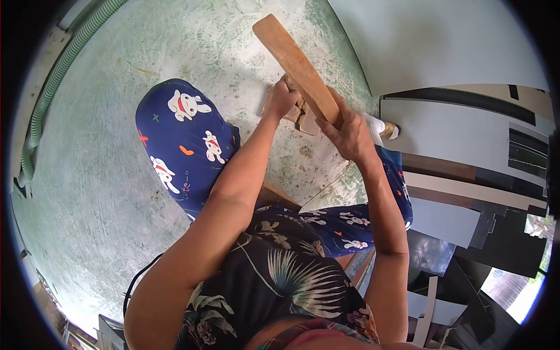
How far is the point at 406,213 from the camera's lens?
0.441 m

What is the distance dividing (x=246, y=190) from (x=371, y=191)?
224 millimetres

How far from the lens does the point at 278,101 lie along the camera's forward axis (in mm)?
378

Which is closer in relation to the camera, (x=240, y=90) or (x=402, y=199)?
(x=402, y=199)

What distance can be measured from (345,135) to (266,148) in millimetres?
154

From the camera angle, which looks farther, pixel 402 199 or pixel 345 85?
pixel 345 85

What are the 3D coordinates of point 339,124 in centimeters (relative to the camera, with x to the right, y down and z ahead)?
(9.5, -9.1, 30.1)

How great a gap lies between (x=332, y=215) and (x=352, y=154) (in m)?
0.245

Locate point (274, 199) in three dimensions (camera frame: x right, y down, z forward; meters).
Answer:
(-0.035, 0.070, 0.540)

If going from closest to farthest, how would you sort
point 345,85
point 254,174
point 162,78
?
1. point 254,174
2. point 162,78
3. point 345,85

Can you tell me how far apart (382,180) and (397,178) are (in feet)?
0.910

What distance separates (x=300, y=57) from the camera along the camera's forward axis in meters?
0.238

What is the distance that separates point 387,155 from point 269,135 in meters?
0.411

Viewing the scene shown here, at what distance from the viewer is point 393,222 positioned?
0.282 m

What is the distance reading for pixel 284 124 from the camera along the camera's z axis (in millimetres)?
615

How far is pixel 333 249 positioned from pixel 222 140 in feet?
1.298

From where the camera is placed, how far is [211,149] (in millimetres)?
269

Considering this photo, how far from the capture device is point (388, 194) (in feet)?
0.959

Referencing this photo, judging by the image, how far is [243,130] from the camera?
0.583 m

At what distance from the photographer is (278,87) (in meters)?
0.388

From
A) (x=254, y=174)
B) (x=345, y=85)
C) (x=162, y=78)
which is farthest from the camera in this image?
(x=345, y=85)

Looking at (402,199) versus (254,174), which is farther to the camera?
(402,199)

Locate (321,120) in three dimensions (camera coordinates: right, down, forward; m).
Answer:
(0.064, -0.098, 0.305)
